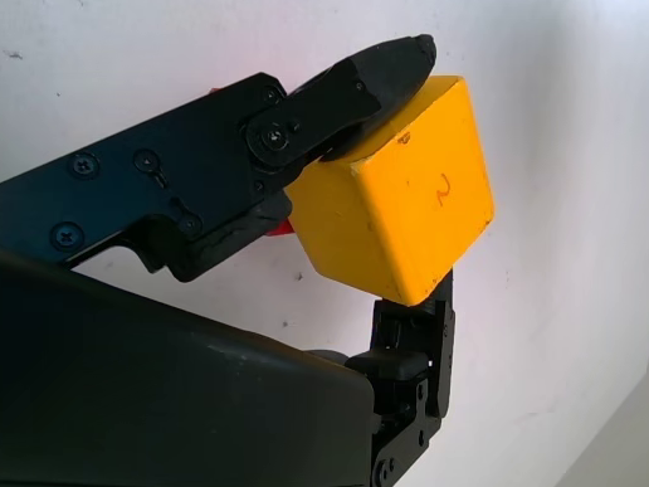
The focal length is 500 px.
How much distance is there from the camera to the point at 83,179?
70mm

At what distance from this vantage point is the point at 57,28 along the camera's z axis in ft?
0.50

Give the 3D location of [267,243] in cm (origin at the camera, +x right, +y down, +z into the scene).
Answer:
(-2.6, 0.0, 22.8)

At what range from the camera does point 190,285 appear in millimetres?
209

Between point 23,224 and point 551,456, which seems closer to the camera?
point 23,224

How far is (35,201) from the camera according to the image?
6.6cm

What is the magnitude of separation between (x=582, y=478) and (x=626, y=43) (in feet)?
1.95

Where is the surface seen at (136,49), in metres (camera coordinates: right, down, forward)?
(-0.063, -0.065, 0.168)

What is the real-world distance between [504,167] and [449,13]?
12.1cm

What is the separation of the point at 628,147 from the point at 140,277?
0.47 meters

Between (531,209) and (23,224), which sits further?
(531,209)

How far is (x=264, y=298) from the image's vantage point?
0.24 m

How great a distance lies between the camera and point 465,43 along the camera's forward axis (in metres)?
0.27

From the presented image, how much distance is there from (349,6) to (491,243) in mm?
207

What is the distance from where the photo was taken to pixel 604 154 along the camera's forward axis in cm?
43.9

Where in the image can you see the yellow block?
(390, 190)

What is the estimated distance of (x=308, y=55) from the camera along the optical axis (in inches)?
8.35

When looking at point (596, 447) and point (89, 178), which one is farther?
point (596, 447)
